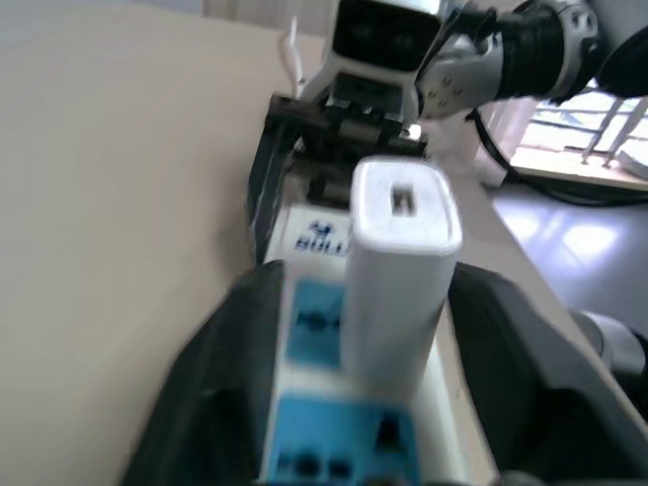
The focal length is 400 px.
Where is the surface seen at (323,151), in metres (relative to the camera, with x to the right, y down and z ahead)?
(0.000, -0.047, 0.200)

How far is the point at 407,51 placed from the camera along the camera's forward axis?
17.3cm

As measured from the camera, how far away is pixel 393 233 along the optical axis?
84 millimetres

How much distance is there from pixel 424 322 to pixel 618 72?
0.25 metres

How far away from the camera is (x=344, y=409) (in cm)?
9.4

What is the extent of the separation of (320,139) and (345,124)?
0.62 inches

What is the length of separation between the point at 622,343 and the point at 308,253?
13.34 inches

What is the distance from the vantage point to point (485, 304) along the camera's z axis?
79 mm

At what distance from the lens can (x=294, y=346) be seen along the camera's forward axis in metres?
0.10

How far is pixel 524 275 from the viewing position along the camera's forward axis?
22.2 centimetres

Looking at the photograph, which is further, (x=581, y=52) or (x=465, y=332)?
(x=581, y=52)

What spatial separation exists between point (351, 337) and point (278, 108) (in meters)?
0.13

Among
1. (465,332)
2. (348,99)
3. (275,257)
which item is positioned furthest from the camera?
(348,99)

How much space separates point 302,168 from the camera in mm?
205

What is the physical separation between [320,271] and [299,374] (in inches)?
1.55

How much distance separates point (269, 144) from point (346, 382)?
0.12 meters

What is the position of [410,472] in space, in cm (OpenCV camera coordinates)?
(1.9, 5.0, 8.6)

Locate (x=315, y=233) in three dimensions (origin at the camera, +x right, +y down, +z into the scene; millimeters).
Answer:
(-3, -4, 147)

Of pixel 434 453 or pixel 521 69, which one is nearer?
pixel 434 453

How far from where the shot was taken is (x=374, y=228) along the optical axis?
0.09 m

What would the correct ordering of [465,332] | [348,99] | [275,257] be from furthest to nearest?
1. [348,99]
2. [275,257]
3. [465,332]

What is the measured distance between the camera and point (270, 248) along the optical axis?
140 mm

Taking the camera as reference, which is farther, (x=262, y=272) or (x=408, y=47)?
(x=408, y=47)
